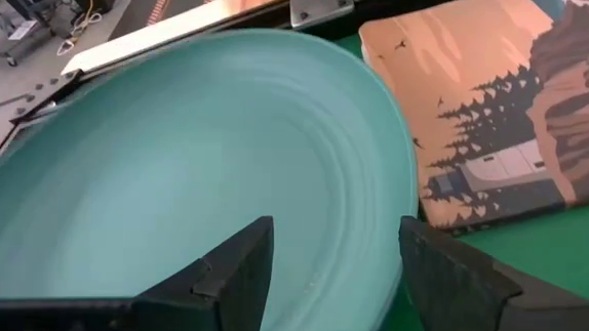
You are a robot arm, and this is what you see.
| point (79, 137) camera distance | 25.4 cm |
| depth to point (467, 56) | 18.9 cm |
| point (147, 278) depth (from camera) | 17.8 cm |
